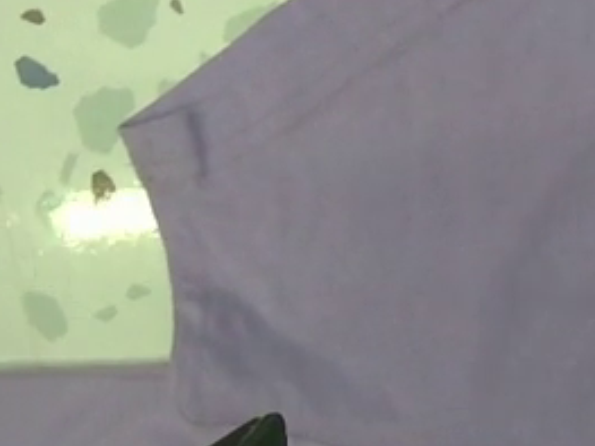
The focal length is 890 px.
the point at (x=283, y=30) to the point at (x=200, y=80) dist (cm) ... 3.2
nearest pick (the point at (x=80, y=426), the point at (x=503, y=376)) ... point at (x=503, y=376)
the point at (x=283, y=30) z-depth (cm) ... 28.5
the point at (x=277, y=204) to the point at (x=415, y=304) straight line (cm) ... 5.4
